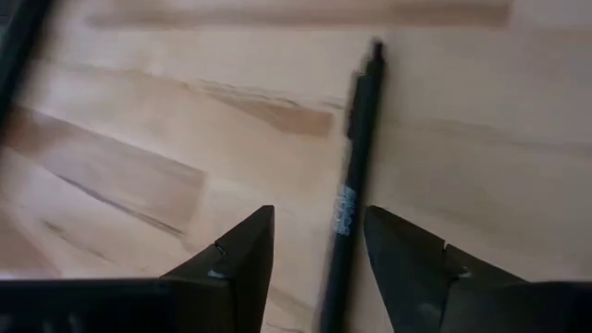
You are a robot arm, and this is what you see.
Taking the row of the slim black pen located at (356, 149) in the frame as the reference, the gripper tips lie below it.
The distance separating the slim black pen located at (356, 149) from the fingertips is 34 mm.
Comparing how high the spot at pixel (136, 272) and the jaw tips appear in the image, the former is lower.
